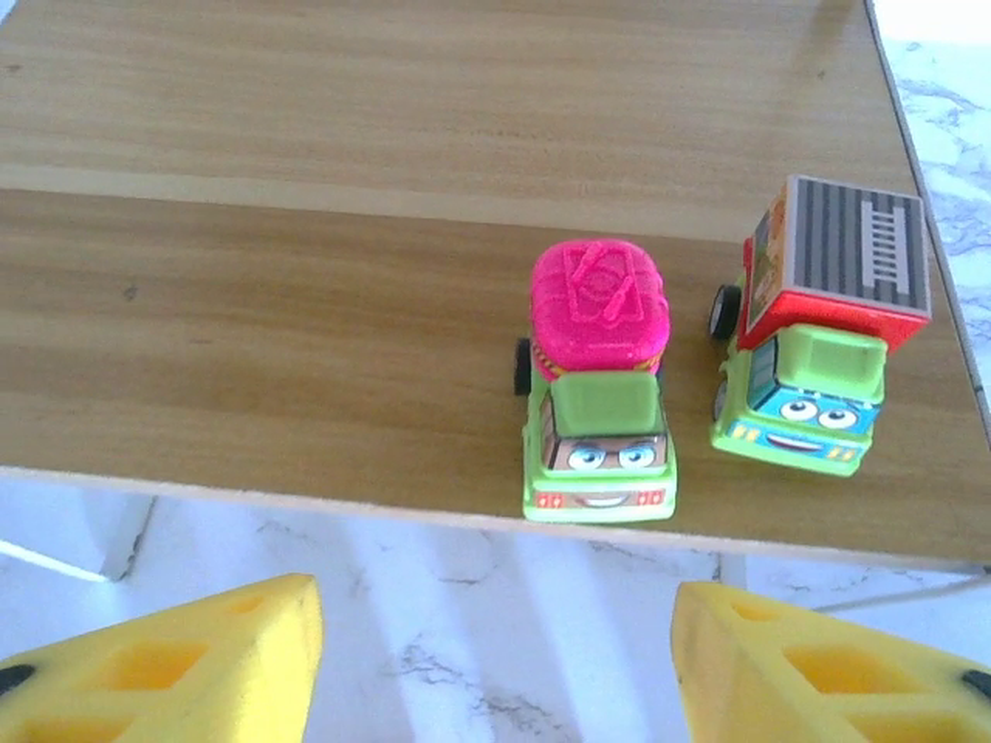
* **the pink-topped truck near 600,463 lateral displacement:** Right by 1.8 cm.
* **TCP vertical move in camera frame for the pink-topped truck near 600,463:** Up.
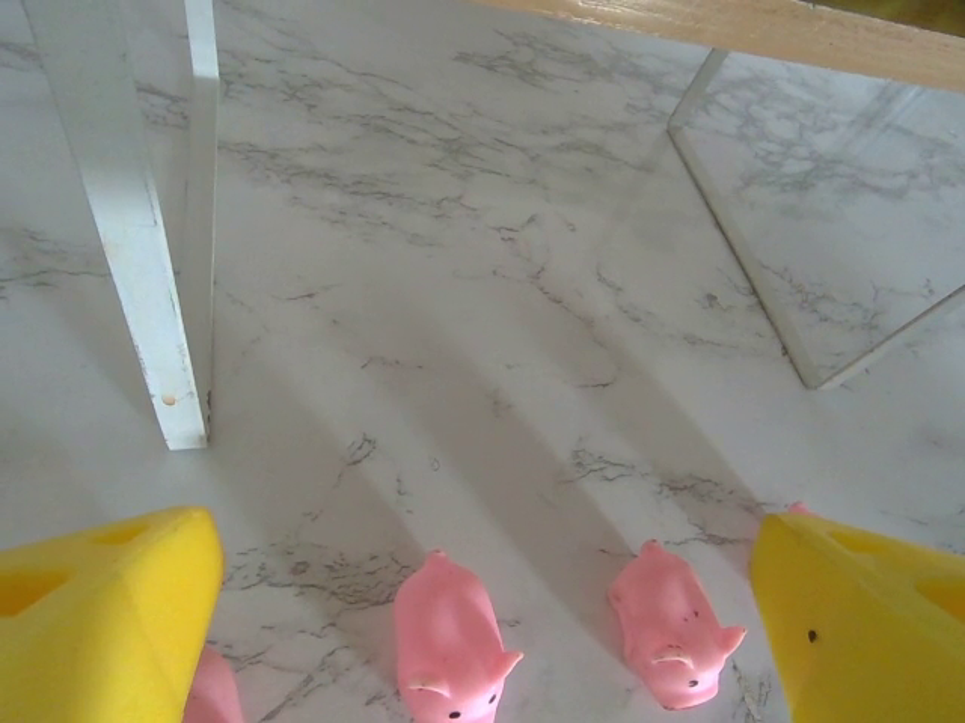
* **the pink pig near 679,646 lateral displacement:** Right by 5.8 cm.
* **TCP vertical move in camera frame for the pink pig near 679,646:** Down.
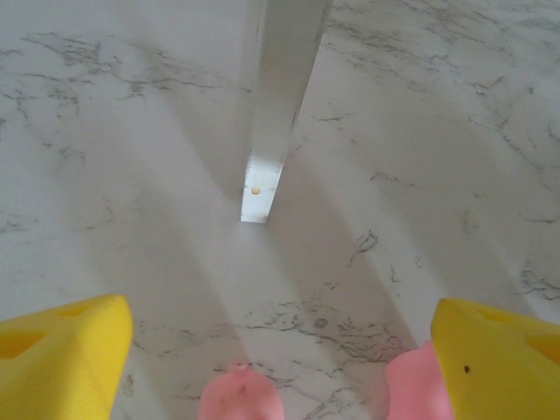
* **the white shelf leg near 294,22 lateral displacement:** Right by 0.2 cm.
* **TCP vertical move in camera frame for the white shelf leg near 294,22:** Up.
